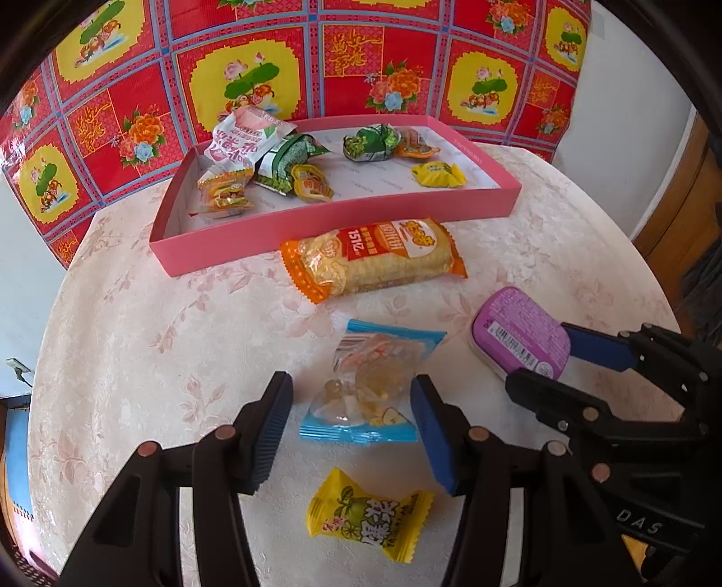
Question: Sorting objects by depth in ascending order, with depth measured from the camera, which comes last, the orange-rimmed packet at pixel <344, 262> or the yellow candy at pixel <342, 512>?
Answer: the orange-rimmed packet

Question: If this photo were flipped horizontally, which side would the pink-rimmed box at pixel <186, 243> be on, right or left?
Answer: right

